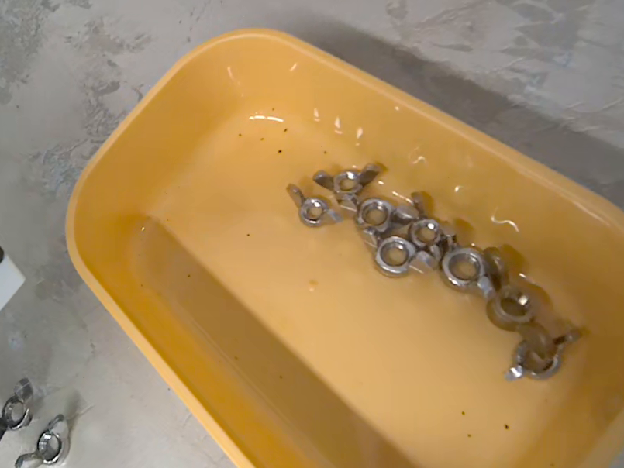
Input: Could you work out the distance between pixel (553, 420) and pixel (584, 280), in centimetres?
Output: They're about 6 centimetres apart.
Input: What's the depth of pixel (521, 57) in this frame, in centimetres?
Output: Its depth is about 35 centimetres.
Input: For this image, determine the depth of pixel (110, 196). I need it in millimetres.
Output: I'd estimate 295 millimetres.
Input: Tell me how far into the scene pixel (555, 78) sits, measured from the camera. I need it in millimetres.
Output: Maybe 342 millimetres.
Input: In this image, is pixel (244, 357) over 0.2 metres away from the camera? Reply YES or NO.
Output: YES
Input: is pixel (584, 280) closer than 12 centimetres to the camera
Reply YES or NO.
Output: NO
